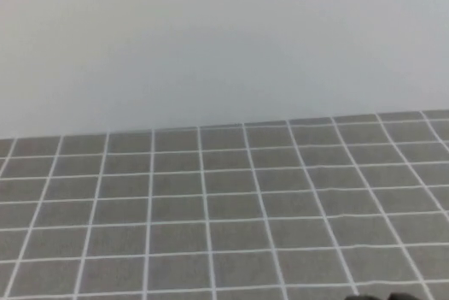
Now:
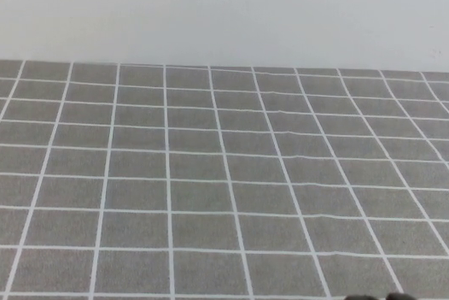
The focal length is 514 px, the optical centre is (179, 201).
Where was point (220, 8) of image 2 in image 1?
[250, 67]
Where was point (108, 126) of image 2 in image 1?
[147, 197]
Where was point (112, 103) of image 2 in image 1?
[149, 173]
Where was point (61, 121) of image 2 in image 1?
[100, 197]
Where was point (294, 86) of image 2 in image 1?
[332, 137]
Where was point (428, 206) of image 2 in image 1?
out of view
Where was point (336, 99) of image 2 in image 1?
[379, 147]
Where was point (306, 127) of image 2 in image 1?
[350, 182]
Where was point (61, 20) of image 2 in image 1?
[95, 94]
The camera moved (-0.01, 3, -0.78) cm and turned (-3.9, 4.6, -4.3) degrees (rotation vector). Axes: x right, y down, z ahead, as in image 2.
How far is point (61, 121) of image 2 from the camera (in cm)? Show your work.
In image 1: (100, 197)
Lens distortion: small
Without the rotation = (100, 197) rotated by (3.9, -4.6, 4.3) degrees = (59, 154)
Shift in y = 154 - 121 = 33 px
Pixels from centre = 154 - 201 = -47 px
Depth = (focal length × move down - pixels from centre × move ahead) / shift = (514 × 3 - (-47) × (-0.78)) / 33 = (1542 - 36.66) / 33 = 1505.34 / 33 = 45.6 cm
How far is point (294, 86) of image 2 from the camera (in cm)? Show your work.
In image 1: (332, 137)
Lens distortion: small
Without the rotation = (332, 137) rotated by (3.9, -4.6, 4.3) degrees = (295, 113)
Shift in y = 113 - 86 = 27 px
Pixels from centre = 113 - 201 = -88 px
Depth = (focal length × move down - pixels from centre × move ahead) / shift = (514 × 3 - (-88) × (-0.78)) / 27 = (1542 - 68.64) / 27 = 1473.36 / 27 = 54.6 cm
